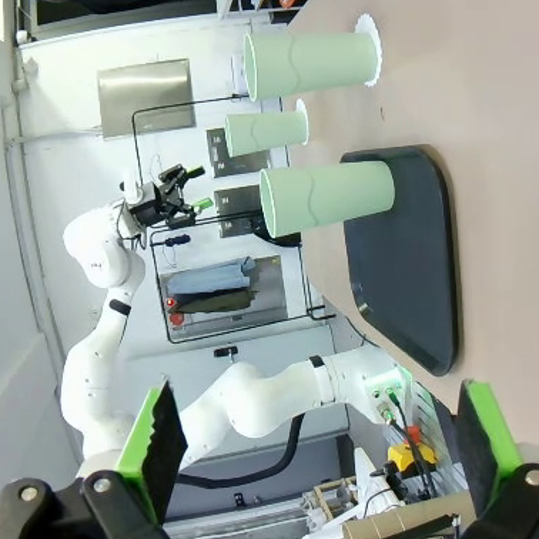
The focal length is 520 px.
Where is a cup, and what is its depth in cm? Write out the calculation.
Pixel: (303, 198)
Edge pixels: (321, 167), (334, 223)
Size in pixels = √((334 − 321)² + (223 − 167)²) = 57 px
Real size ≈ 7.0 cm
Distance = focal length × real size ÷ size in pixels = 520 × 7.0 ÷ 57 = 63.9 cm
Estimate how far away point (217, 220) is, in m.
4.29
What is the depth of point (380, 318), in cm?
77.1
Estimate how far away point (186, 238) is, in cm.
424.1
